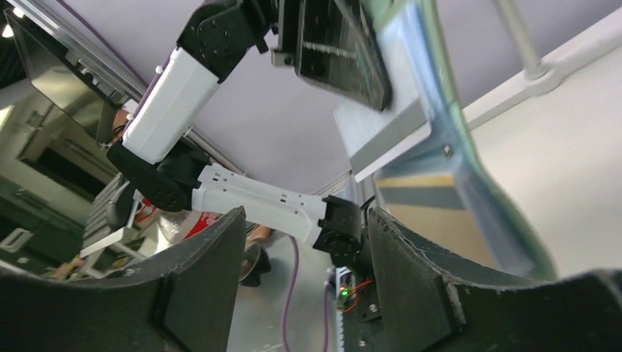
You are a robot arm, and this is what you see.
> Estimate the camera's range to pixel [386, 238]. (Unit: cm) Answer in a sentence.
It's about 11.1 cm away.
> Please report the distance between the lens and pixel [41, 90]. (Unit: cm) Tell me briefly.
Somewhere near 72.6 cm.
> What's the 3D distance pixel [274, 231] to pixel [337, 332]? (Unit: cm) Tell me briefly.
Looks like 41.8 cm.
